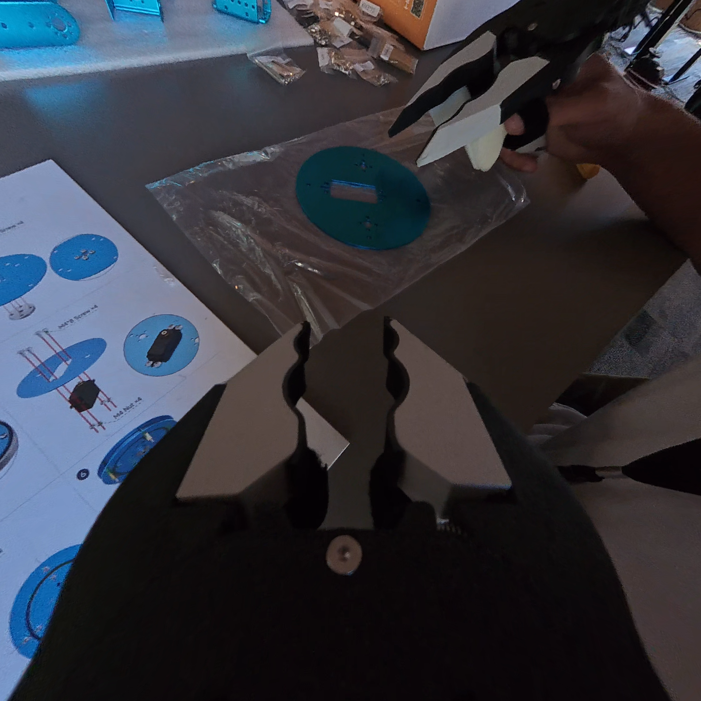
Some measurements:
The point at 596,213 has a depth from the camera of 12.6 inches.
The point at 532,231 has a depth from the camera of 11.3 inches.
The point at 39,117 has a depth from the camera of 8.7 inches.
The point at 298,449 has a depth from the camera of 2.9 inches.
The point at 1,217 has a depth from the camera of 7.3 inches.
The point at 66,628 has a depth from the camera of 1.8 inches.
